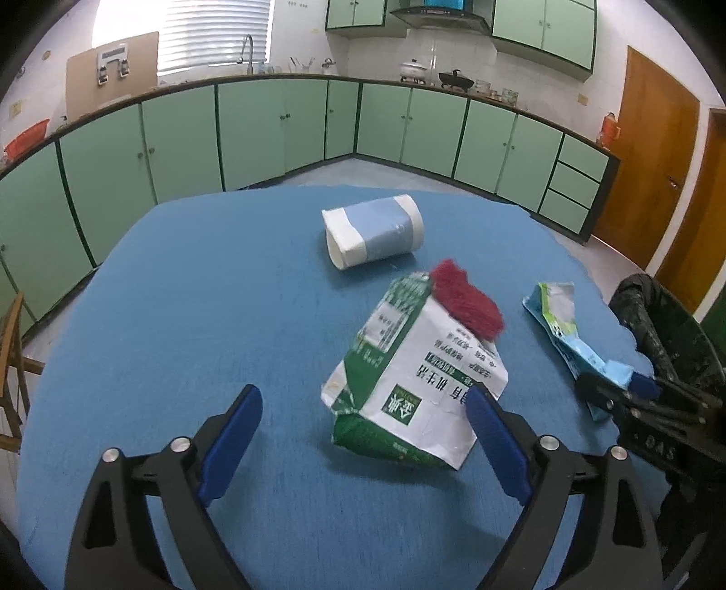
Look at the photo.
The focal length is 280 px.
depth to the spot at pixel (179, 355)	144 millimetres
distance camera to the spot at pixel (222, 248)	226 millimetres
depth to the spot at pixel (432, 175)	1968 millimetres
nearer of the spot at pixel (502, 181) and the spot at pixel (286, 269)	the spot at pixel (286, 269)
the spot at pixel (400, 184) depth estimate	1785 millimetres
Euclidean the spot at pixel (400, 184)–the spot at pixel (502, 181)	757 millimetres
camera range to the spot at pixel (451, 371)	113 millimetres
